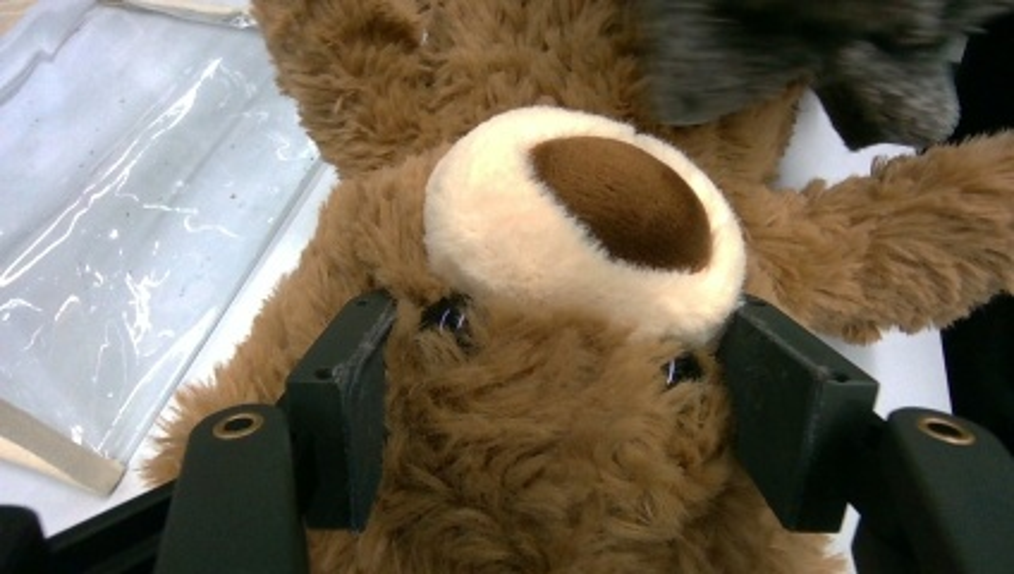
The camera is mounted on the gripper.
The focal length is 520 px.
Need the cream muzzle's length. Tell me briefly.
0.06 m, roughly.

